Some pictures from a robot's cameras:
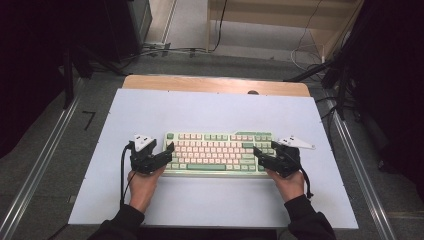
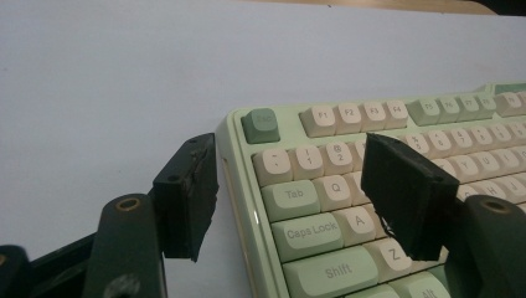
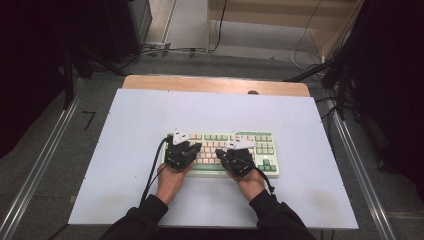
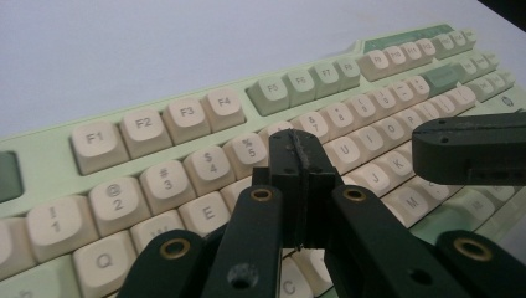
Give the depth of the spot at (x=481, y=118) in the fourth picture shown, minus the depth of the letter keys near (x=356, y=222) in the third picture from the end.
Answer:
-1 inch
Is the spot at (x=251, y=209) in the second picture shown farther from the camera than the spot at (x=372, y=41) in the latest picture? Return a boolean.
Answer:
False
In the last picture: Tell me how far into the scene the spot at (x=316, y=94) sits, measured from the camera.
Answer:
Approx. 6 inches
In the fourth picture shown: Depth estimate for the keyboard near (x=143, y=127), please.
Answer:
Approx. 4 inches
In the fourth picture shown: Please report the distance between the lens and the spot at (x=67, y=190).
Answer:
Approx. 4 inches
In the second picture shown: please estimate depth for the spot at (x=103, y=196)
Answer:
Approx. 6 inches
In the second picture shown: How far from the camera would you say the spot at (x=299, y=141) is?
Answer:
Approx. 6 inches
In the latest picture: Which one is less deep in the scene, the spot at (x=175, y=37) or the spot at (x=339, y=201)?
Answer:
The spot at (x=339, y=201)
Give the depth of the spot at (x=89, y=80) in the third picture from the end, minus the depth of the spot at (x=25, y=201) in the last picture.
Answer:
4 inches
